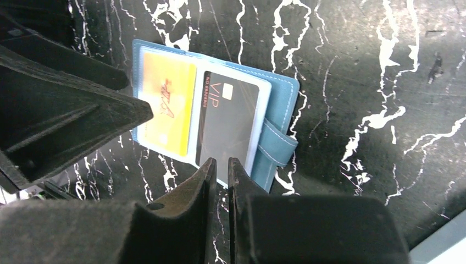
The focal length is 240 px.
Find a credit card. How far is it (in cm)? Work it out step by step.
Pixel: (168, 73)
Opposite edges: (160, 146), (170, 57)
Apparent span = sqrt((170 - 160)^2 + (146 - 57)^2) = 90 px
True span: about 8.3 cm
Distance = focal length * true span / apparent span = 240 * 8.3 / 90 = 22.1 cm
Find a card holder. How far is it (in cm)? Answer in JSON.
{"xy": [277, 145], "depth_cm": 16.7}
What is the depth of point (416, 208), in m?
0.147
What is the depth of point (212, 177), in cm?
12.8
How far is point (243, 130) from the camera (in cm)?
17.8
